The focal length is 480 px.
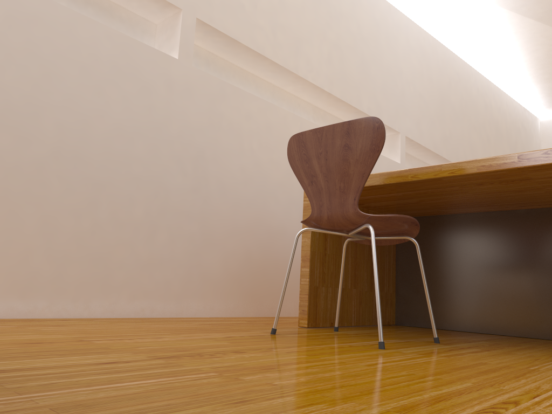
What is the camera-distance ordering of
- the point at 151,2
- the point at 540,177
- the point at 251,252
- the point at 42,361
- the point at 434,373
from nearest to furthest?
the point at 42,361, the point at 434,373, the point at 540,177, the point at 151,2, the point at 251,252

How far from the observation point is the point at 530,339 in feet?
6.49

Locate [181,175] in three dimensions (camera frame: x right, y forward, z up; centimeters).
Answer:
(-44, 225, 15)

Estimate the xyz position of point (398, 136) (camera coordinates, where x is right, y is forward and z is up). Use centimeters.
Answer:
(101, 393, 58)

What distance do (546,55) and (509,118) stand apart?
86cm

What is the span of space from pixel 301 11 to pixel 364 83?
0.78m

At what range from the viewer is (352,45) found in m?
3.47

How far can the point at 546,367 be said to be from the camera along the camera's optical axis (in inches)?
43.8

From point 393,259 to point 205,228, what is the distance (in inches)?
38.9

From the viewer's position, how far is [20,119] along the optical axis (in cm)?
173

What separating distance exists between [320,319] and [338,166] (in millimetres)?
763

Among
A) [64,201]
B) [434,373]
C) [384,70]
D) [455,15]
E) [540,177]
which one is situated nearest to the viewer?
[434,373]

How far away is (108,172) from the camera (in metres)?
1.97

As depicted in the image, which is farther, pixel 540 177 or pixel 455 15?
pixel 455 15

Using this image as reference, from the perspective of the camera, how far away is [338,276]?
2.12 metres

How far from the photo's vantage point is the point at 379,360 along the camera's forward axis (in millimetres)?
1089

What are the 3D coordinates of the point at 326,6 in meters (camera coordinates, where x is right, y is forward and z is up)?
(0.35, 3.27, 1.37)

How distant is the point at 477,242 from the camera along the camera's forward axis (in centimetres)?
225

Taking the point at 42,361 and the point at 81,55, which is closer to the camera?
the point at 42,361

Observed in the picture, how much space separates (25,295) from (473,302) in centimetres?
188

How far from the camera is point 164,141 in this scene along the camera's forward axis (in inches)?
86.3

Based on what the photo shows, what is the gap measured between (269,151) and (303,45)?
802mm

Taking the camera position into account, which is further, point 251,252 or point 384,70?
point 384,70
